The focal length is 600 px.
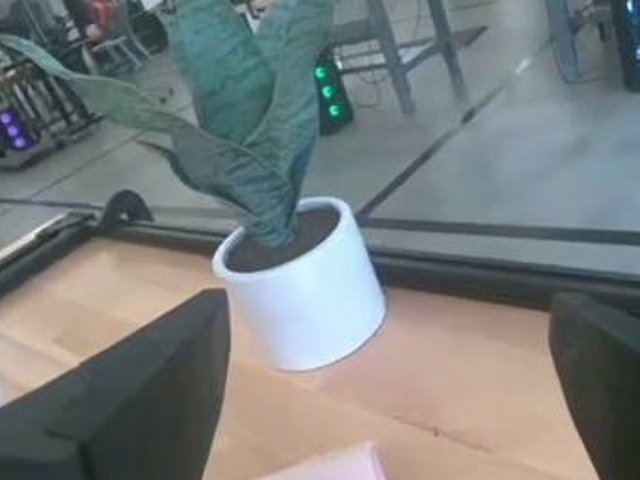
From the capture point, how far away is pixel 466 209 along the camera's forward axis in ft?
7.417

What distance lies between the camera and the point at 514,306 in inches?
14.08

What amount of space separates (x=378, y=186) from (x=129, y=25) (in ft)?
6.857

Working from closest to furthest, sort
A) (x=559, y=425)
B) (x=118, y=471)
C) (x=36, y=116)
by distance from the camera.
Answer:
(x=118, y=471) → (x=559, y=425) → (x=36, y=116)

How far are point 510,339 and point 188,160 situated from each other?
204 mm

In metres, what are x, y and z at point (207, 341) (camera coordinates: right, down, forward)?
(-0.016, 0.015, 0.089)

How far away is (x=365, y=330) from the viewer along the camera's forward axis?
38.0 cm

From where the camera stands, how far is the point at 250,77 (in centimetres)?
32.4

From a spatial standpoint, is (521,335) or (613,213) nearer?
(521,335)

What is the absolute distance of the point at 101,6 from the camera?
142.38 inches

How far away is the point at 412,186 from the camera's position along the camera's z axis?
2580mm

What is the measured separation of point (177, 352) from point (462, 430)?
24.4 centimetres

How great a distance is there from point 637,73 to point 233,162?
2.815 meters

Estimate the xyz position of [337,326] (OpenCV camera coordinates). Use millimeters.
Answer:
(11, 52, 368)

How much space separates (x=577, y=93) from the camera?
106.93 inches

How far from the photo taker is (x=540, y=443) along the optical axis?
0.269 meters

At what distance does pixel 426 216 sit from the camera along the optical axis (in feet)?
7.589

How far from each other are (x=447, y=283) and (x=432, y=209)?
78.50 inches

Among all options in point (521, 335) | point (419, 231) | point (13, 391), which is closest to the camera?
point (521, 335)

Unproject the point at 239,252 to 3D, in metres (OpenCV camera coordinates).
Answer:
(-0.052, 0.007, 0.392)

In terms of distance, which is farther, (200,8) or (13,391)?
(13,391)

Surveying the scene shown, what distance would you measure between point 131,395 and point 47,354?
520mm

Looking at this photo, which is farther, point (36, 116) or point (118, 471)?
point (36, 116)
